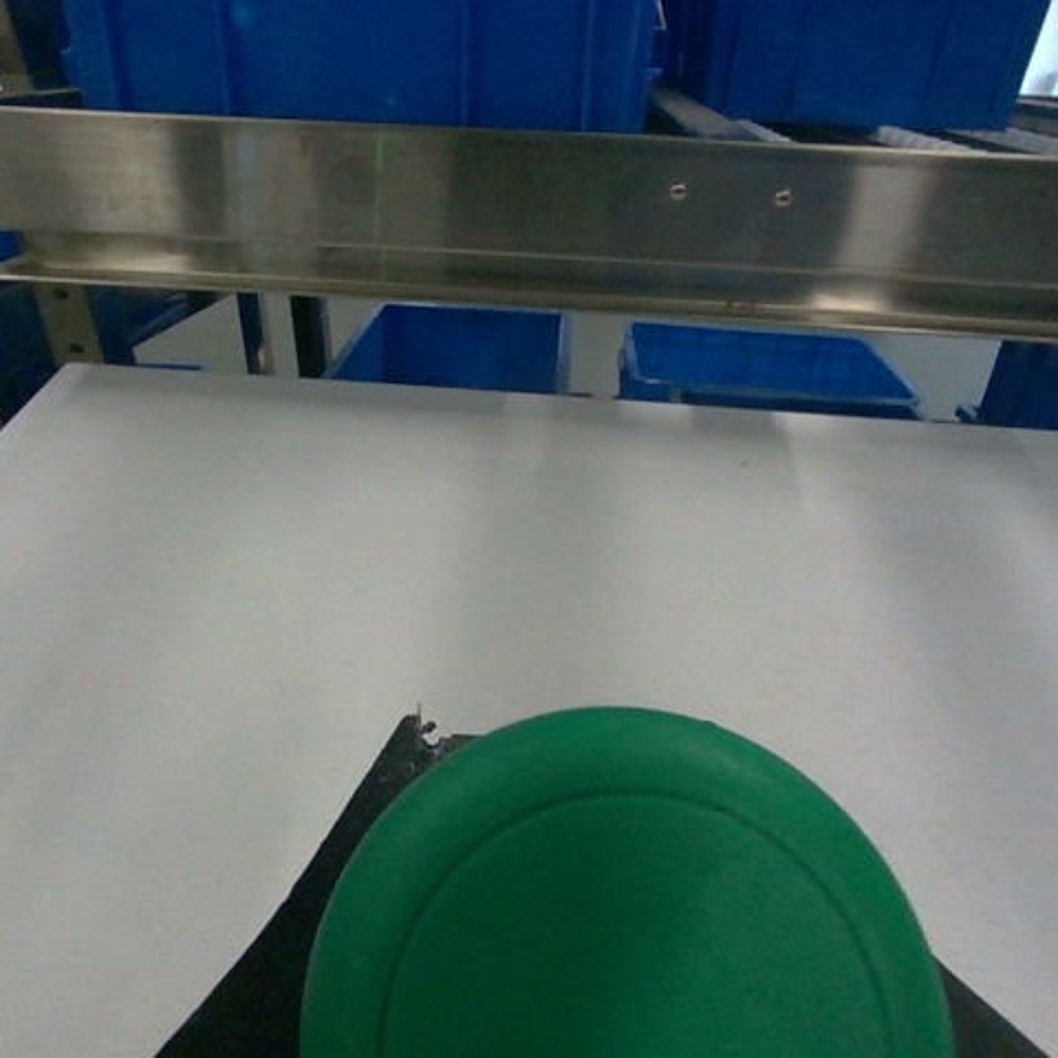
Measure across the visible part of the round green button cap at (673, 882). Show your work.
Real span: about 4.3 cm
Opposite edges: (338, 882), (898, 882)
Apparent span = 898 - 338 = 560 px
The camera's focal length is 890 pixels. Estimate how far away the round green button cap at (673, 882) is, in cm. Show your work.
Depth = focal length * real span / apparent span = 890 * 4.3 / 560 = 6.8 cm
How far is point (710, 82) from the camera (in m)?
0.93
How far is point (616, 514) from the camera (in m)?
0.53
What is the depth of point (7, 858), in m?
0.34
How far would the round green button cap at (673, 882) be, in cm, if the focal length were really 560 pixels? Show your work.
Depth = focal length * real span / apparent span = 560 * 4.3 / 560 = 4.3 cm
